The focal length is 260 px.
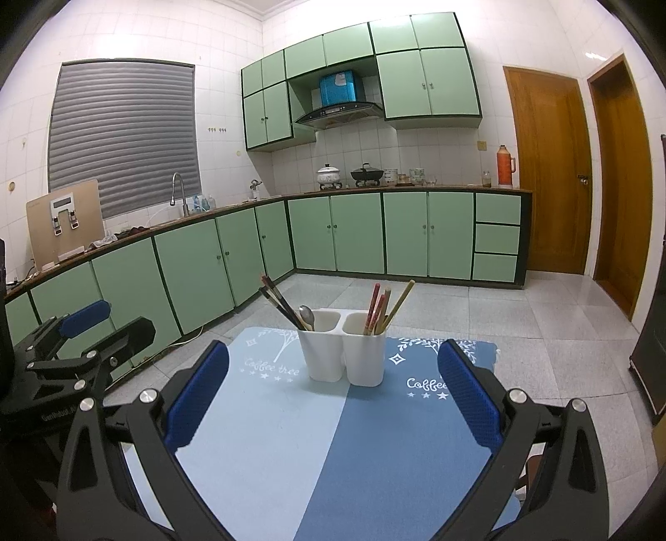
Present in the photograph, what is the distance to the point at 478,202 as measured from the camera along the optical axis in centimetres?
160.7

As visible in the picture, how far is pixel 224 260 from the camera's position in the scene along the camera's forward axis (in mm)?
1717

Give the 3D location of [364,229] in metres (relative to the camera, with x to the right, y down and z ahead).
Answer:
(0.250, -0.362, 2.114)

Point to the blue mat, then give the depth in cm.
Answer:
(375, 450), 29.9 cm

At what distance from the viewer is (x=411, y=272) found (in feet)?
6.763

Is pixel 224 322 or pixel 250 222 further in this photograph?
pixel 250 222

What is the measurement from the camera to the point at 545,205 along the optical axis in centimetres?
172.7

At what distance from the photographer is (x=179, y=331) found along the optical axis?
1.429 metres

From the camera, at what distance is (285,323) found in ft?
5.485

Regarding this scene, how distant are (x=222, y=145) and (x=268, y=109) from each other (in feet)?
1.939

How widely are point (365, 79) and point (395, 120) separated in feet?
2.568

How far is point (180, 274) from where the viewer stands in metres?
1.427

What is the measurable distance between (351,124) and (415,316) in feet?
6.491

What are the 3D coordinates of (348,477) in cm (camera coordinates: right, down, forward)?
(1.9, 27.5, 26.0)

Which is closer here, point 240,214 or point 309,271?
point 240,214

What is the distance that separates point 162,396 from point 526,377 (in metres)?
1.360

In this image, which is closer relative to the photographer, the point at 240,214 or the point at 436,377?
the point at 436,377

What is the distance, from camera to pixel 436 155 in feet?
6.796
